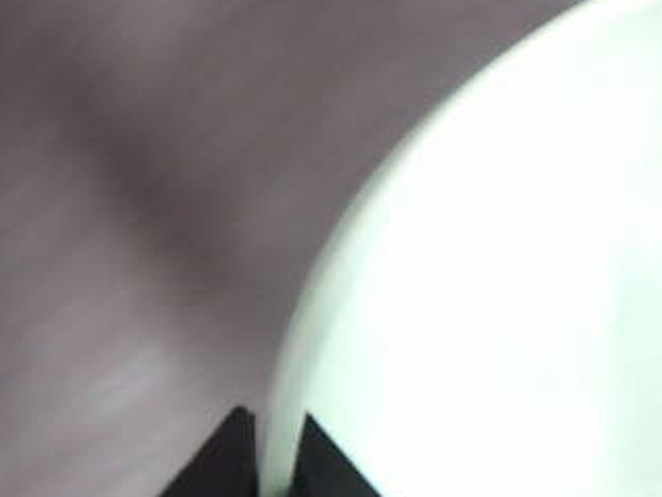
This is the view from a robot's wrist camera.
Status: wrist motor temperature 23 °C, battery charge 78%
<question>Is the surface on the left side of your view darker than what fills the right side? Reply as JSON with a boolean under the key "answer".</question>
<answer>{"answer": true}</answer>
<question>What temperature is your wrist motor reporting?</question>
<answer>23 °C</answer>
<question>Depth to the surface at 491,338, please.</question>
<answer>16.1 cm</answer>
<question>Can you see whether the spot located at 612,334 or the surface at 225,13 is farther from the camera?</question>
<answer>The surface at 225,13</answer>
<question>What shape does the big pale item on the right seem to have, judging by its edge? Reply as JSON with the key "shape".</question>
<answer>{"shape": "round"}</answer>
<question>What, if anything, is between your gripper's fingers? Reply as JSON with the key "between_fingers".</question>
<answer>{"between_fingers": "the rim of a pale, dish-like object"}</answer>
